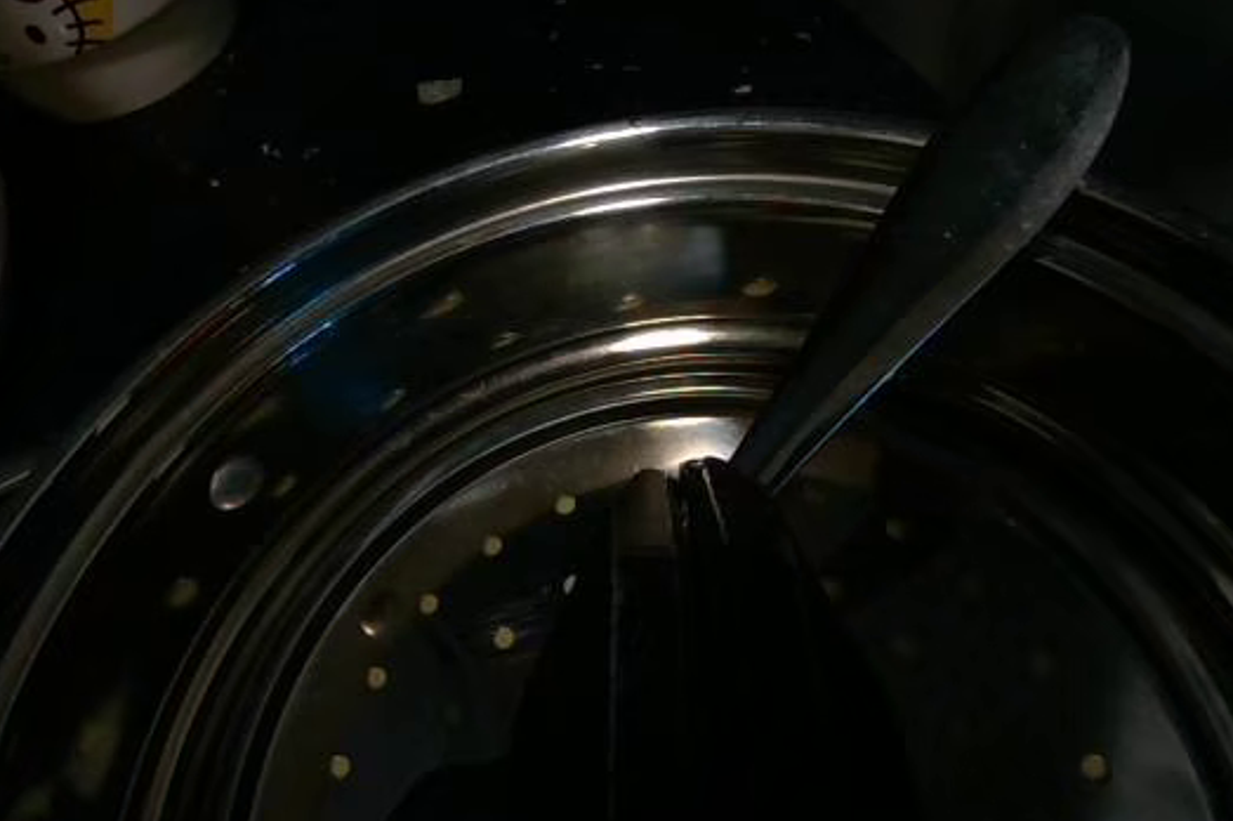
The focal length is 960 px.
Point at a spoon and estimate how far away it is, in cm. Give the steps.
Position in the image: (939, 241)
Opposite edges: (888, 210), (975, 293)
Apparent size = √((975 - 888)² + (293 - 210)²) = 120 px
True size ≈ 1.4 cm
Distance = focal length × true size / apparent size = 960 × 1.4 / 120 = 11.2 cm
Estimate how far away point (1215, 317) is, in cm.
12.3
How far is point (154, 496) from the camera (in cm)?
13.9
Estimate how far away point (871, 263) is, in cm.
11.0
